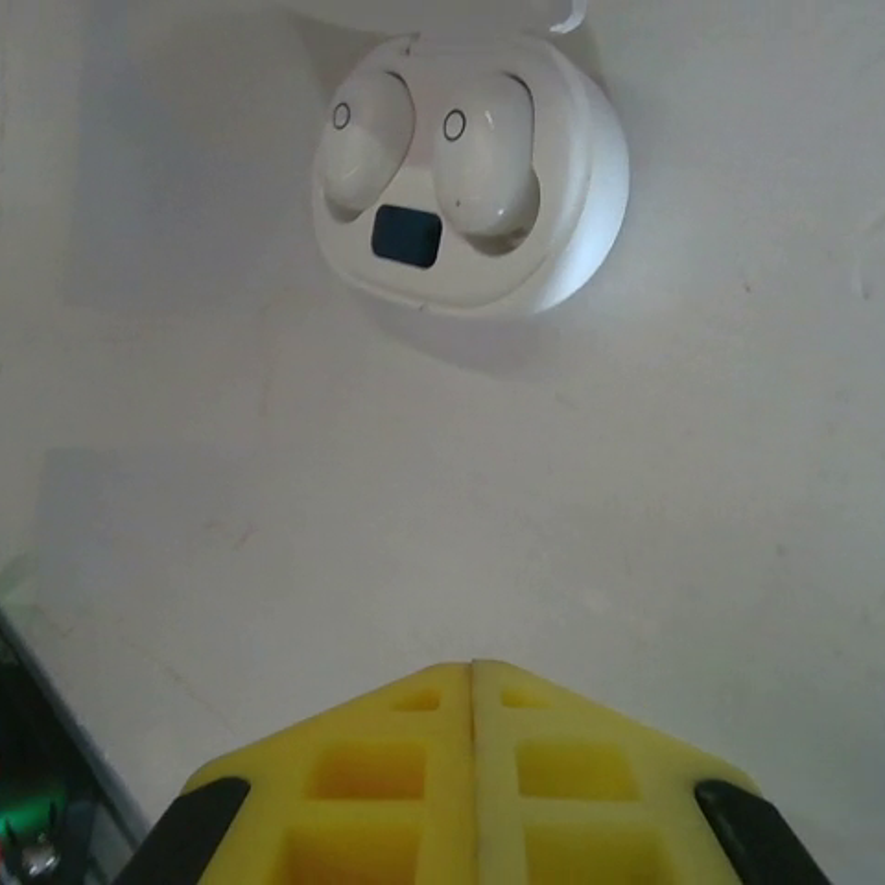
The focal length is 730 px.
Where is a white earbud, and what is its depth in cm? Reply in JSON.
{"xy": [369, 128], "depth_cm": 11.7}
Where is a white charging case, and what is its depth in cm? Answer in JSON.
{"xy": [460, 286], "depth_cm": 10.6}
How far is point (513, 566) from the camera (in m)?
0.12
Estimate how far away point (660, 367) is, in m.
0.10
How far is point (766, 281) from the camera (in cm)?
9.5
